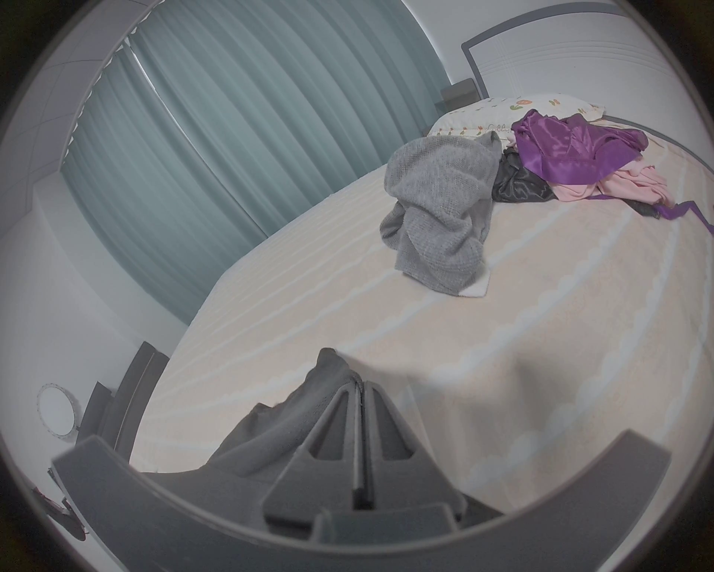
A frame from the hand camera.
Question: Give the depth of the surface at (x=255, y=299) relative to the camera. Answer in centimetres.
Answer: 46.3 cm

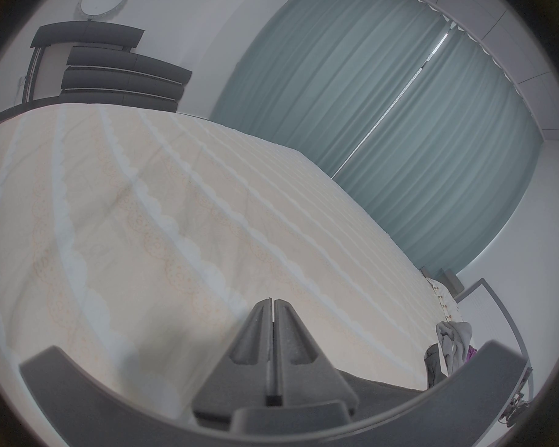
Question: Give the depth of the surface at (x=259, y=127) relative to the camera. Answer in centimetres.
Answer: 152.6 cm

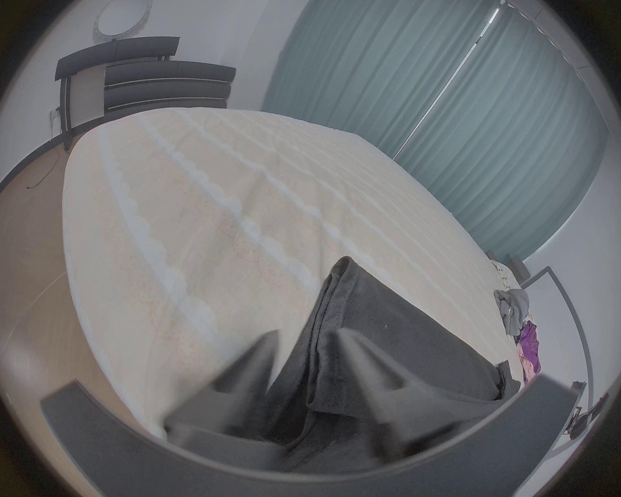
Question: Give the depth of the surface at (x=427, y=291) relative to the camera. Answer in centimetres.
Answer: 21.3 cm

